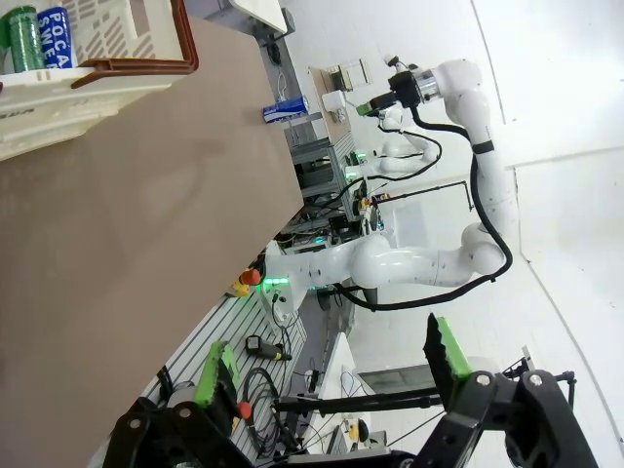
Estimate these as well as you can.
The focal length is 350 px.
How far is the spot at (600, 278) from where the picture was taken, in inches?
approx. 118.3 inches
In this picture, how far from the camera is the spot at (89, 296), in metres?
approx. 0.370 metres
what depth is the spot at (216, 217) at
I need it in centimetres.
approx. 68.4 centimetres
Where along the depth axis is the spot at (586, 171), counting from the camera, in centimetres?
approx. 326.3 centimetres
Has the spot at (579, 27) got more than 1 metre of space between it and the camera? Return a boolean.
true
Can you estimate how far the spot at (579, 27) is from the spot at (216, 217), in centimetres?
approx. 428.7 centimetres
